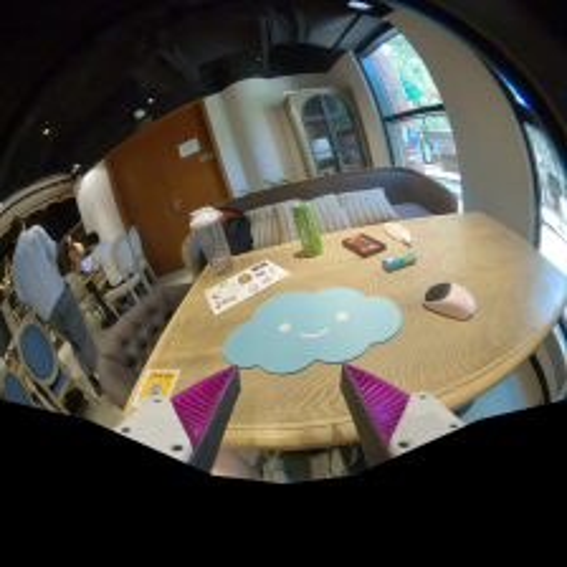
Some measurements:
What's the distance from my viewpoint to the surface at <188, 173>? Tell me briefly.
Along the camera's viewing axis, the surface at <188, 173> is 2.68 meters out.
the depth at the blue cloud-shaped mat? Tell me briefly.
Along the camera's viewing axis, the blue cloud-shaped mat is 0.39 meters out.
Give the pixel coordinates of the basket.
The camera can't see the basket from here.
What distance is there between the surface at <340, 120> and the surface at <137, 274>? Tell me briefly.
distance from the surface at <340, 120> to the surface at <137, 274> is roughly 3.17 meters
